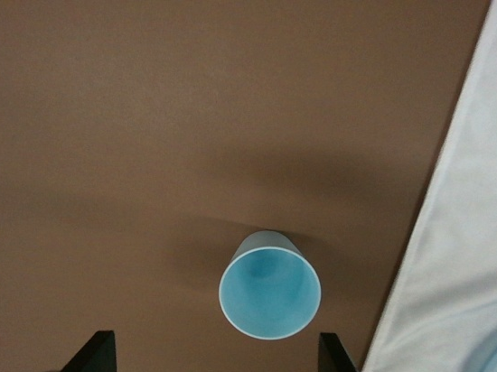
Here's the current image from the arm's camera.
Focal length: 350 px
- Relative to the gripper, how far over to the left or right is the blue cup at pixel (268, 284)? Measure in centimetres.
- Right by 3.9 centimetres.
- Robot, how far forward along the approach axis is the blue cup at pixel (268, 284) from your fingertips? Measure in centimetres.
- 17.3 centimetres.
